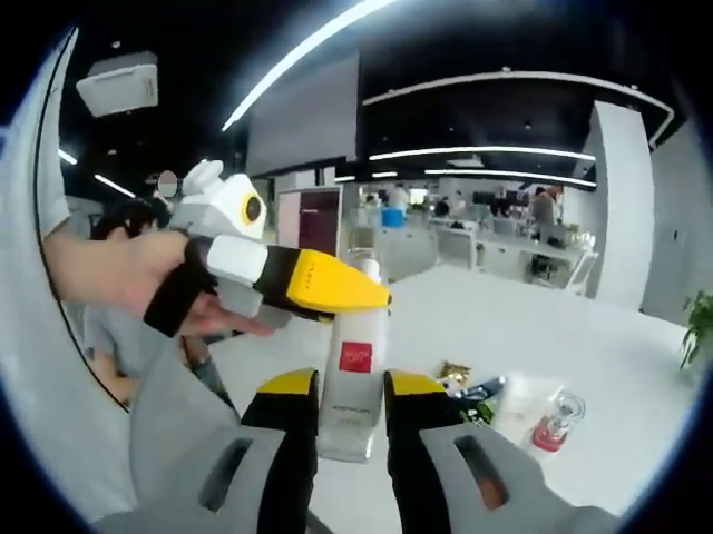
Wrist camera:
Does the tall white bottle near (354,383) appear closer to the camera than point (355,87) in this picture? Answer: yes
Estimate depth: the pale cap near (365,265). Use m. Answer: 0.141 m from the camera.
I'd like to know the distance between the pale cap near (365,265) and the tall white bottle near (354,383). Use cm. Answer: I'd say 6.8 cm.
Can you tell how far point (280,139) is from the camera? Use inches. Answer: About 27.7 in.
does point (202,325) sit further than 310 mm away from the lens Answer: no
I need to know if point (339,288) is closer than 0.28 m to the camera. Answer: yes
